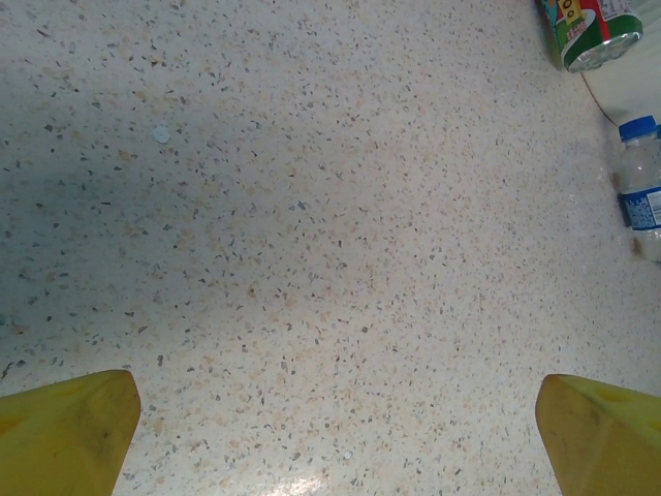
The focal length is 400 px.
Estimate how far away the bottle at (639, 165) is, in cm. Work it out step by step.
True size ≈ 14.5 cm
Edges: (639, 118), (639, 253)
Size in the image = 253 - 118 = 135 px
Distance = focal length · true size / size in the image = 400 · 14.5 / 135 = 43.0 cm
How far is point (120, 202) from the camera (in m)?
0.158
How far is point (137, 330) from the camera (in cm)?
15.5
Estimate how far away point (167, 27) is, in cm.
18.0
